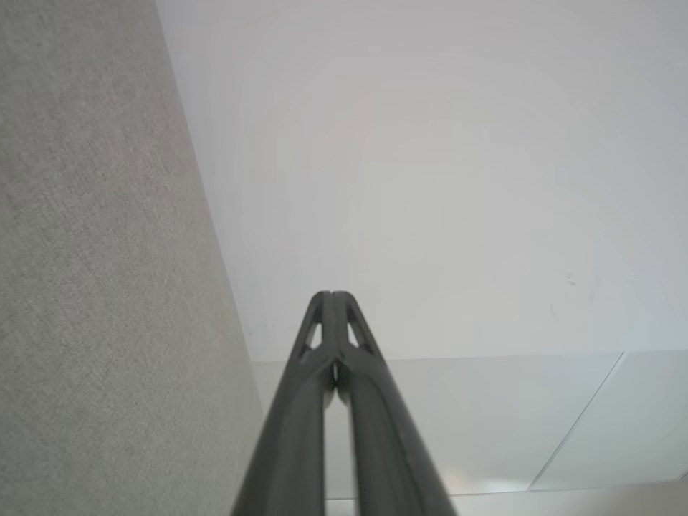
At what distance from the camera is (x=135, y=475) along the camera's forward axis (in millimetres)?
212

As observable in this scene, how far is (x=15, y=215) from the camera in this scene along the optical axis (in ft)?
0.454

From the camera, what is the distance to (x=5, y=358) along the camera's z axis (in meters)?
0.134

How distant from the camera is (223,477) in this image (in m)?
0.352

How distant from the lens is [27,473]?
141 mm

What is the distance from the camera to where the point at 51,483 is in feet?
0.502

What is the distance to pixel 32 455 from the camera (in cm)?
14.4
